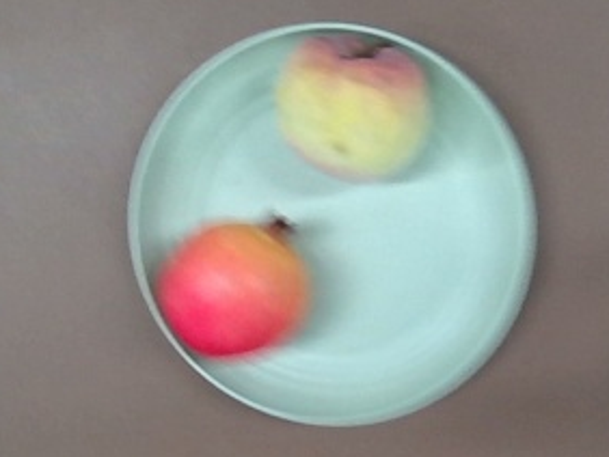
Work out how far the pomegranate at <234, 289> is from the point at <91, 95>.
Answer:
about 16.1 cm
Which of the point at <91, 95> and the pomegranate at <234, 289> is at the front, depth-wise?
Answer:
the pomegranate at <234, 289>
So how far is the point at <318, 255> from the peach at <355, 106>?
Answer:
about 11.2 cm
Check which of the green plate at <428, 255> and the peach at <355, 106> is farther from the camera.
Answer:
the green plate
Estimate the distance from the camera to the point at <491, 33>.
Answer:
about 48.0 cm
